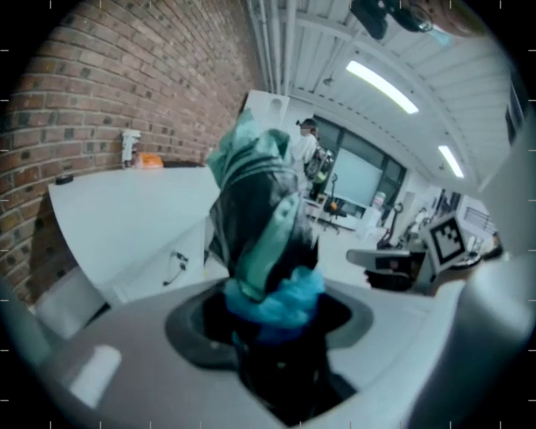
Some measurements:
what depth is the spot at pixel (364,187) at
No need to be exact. 3.0 m
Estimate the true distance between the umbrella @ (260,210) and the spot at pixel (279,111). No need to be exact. 1.9 m
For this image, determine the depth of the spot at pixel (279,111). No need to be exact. 1.4 m
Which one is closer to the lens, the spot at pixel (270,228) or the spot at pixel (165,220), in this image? the spot at pixel (270,228)
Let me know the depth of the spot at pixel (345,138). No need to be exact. 2.7 m
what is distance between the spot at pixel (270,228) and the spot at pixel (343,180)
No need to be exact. 3.6 m
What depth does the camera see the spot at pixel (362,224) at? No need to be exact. 2.8 m
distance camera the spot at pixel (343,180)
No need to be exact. 3.0 m
